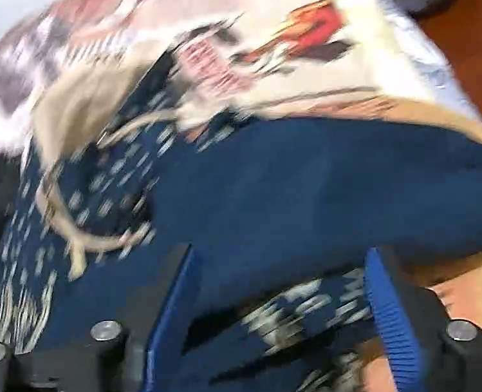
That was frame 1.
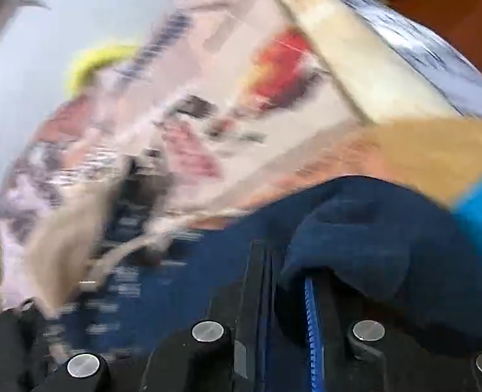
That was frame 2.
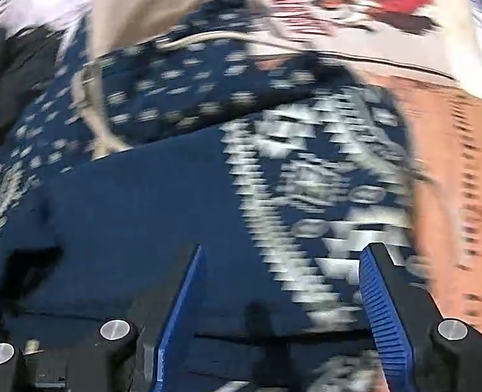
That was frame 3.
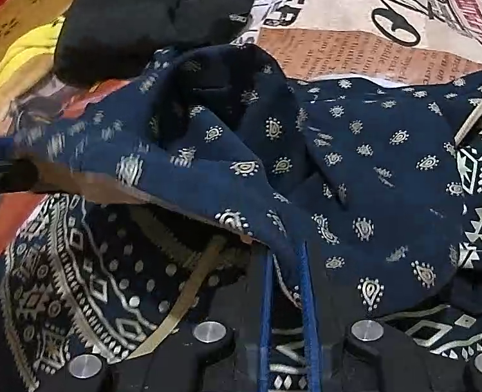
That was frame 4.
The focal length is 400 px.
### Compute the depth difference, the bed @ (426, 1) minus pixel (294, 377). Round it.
9 in behind.

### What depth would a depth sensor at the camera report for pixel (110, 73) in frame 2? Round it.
That's 27 in.

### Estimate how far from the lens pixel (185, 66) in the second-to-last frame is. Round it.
11 in.

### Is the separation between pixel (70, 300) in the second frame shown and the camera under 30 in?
yep

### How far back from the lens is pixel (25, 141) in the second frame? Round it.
Pixel (25, 141) in the second frame sits about 58 in away.

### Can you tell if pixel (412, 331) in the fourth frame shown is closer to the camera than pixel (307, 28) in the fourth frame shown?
yep

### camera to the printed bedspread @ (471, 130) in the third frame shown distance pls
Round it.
Around 10 in.

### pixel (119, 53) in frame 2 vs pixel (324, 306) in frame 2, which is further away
Pixel (119, 53) in frame 2, by depth.

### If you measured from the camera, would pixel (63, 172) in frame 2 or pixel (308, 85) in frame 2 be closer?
Pretty sure it's pixel (308, 85) in frame 2.

